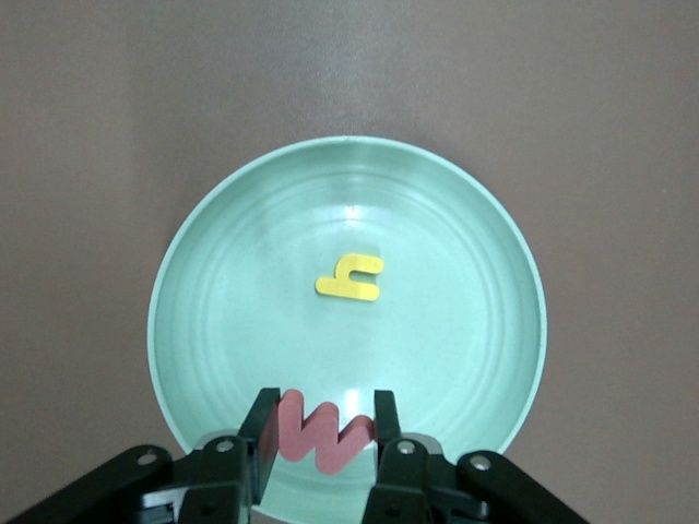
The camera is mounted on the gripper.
3D dist point (54, 119) to point (417, 82): 18.9 centimeters.
measured depth of point (303, 150): 20.2 centimeters.
d(point (492, 153), point (303, 150)): 10.7 centimeters.
distance from camera to point (417, 82): 22.8 centimeters.
camera depth of point (492, 153): 23.5 centimeters.
point (54, 119) range from camera: 21.3 centimeters.
sensor-to-point (553, 349) distance: 24.8 centimeters.
sensor-to-point (237, 163) distance: 22.3 centimeters.
